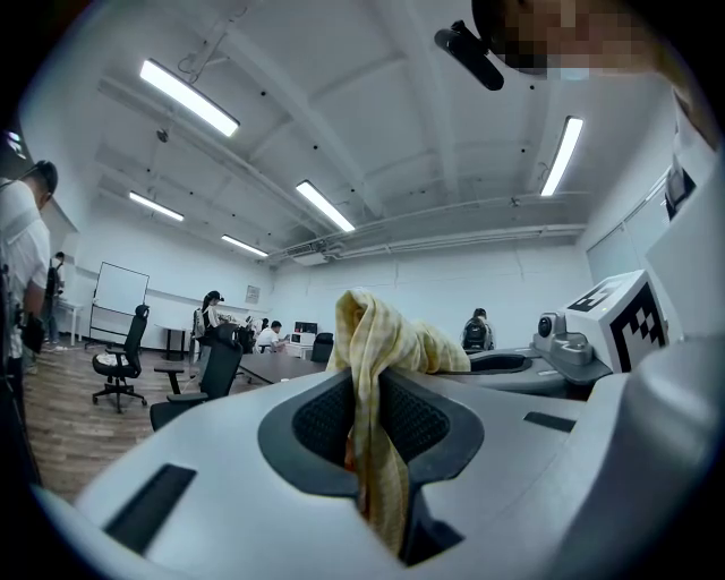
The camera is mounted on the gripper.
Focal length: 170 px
Operator: Length of the straight line joining the spot at pixel (513, 218) and the spot at pixel (479, 216), in m?
Robot: 0.80
Operator: The spot at pixel (263, 286) closer than the spot at pixel (338, 192)?
Robot: no
Operator: Is the spot at pixel (479, 216) more in the foreground than the spot at pixel (286, 163)?
Robot: no
Operator: what depth is the spot at pixel (399, 187) at
[m]
Robot: 3.20
